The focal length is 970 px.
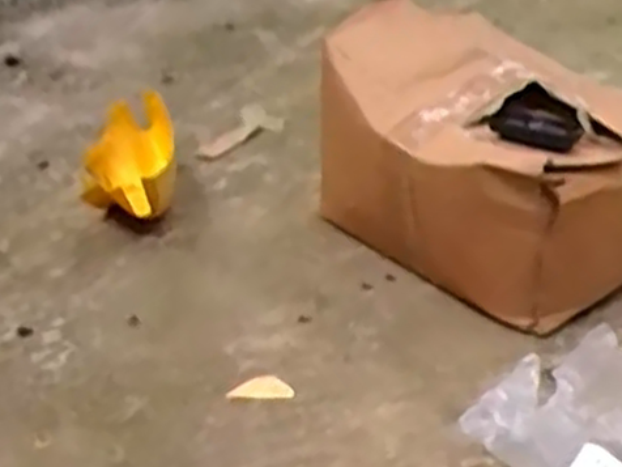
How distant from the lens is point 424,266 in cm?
129.4

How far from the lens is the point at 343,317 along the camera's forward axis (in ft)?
4.068

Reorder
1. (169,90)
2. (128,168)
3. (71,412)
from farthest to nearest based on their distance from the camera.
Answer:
(169,90) > (128,168) > (71,412)

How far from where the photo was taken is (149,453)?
3.382 ft

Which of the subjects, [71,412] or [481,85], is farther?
[481,85]

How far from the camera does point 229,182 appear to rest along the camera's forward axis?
1.606 m

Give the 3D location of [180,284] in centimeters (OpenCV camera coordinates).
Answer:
(-17.7, 7.0, 132.5)

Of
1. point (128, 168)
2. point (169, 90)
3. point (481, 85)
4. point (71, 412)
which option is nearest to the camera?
point (71, 412)

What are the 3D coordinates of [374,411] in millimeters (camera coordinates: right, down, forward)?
(71, 199, 1073)

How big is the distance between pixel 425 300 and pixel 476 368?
0.179 m

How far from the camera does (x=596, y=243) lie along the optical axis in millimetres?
1171

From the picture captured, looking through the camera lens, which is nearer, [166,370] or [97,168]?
[166,370]

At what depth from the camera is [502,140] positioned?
1.168m

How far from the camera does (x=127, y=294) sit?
1306 millimetres

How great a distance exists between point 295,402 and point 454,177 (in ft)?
1.079

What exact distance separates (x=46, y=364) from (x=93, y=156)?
0.482m

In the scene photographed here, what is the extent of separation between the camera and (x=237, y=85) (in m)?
1.928

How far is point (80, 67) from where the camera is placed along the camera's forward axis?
7.240ft

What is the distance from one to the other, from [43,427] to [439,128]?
0.584 metres

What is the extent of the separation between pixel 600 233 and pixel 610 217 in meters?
0.022

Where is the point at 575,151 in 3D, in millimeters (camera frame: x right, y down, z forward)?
(312, -97, 1133)

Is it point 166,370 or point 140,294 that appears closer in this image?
point 166,370

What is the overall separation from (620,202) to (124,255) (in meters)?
0.681
